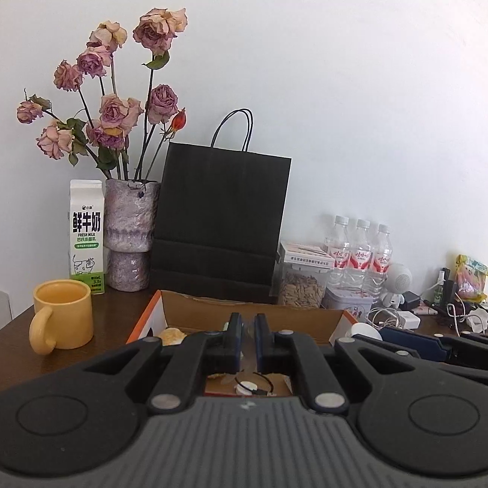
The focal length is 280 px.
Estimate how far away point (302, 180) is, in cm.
65.8
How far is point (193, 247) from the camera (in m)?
0.563
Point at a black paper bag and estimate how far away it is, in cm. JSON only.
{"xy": [220, 222], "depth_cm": 55.6}
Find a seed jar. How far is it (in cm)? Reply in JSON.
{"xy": [301, 284], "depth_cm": 58.7}
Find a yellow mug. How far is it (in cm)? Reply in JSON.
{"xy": [63, 318], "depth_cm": 31.8}
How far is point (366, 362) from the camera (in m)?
0.075
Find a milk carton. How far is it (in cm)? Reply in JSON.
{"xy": [87, 236], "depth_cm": 48.7}
